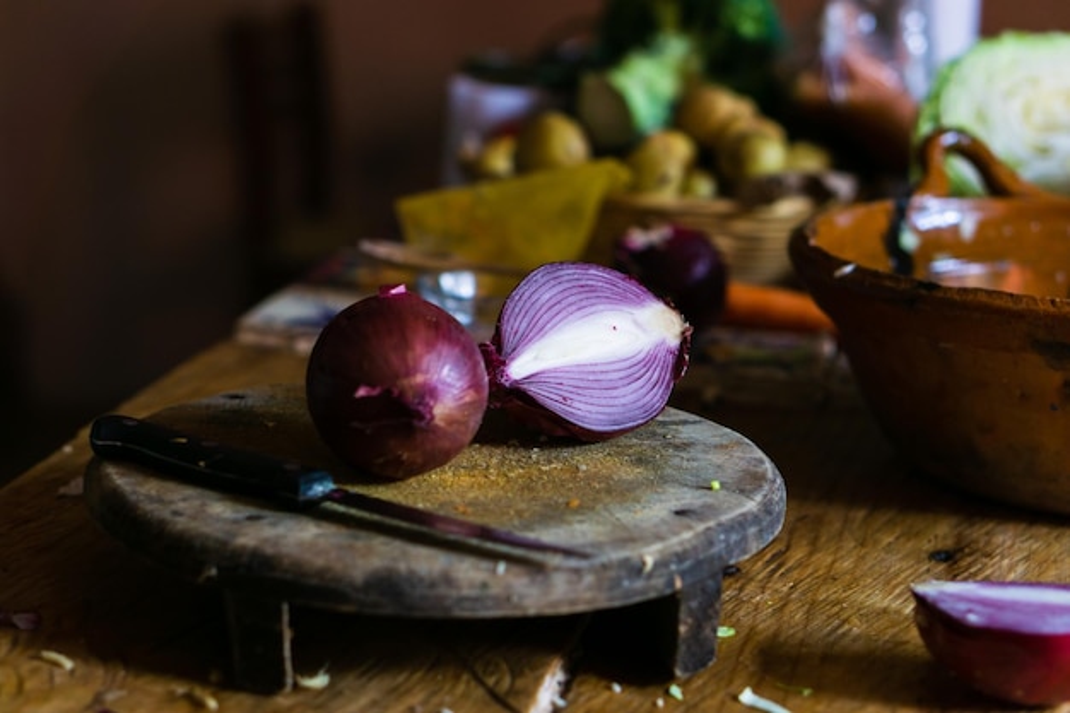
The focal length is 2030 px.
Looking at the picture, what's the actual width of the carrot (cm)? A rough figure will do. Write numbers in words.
Three centimetres.
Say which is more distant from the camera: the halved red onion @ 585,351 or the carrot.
The carrot.
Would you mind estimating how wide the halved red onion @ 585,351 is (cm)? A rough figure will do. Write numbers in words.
Eight centimetres.
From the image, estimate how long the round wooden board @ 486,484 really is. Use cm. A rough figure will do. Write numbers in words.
Twenty-eight centimetres.
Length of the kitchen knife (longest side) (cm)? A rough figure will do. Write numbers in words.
Twenty-two centimetres.
